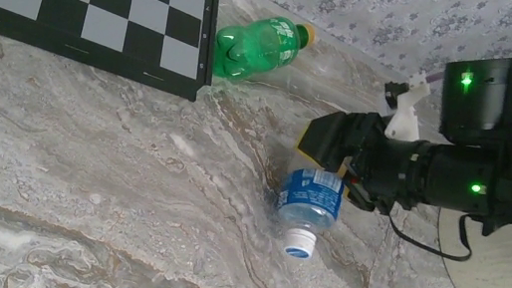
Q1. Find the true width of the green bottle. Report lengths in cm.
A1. About 5.9 cm

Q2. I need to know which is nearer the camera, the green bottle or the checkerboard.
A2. The checkerboard

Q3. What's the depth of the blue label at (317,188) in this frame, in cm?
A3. About 40.0 cm

